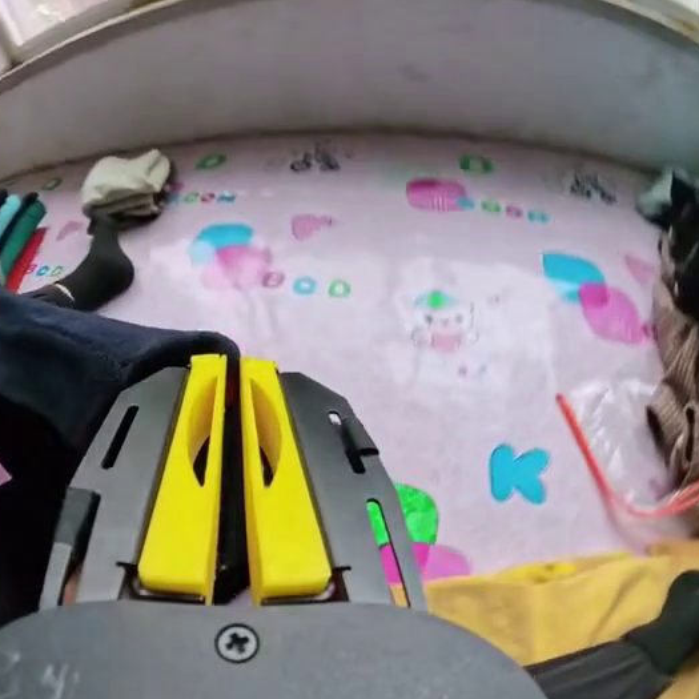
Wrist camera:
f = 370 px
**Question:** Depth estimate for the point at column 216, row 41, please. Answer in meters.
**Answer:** About 0.834 m

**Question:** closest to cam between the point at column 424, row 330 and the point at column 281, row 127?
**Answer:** The point at column 424, row 330

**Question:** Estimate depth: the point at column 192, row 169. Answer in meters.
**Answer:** About 1.023 m

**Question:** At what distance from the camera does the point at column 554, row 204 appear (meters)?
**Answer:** About 0.877 m

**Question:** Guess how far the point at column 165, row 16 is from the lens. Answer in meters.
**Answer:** About 0.745 m

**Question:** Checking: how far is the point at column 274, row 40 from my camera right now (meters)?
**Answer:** About 0.842 m

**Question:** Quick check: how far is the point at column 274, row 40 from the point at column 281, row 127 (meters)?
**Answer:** About 0.291 m

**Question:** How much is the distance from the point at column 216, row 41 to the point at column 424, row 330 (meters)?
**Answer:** About 0.997 m

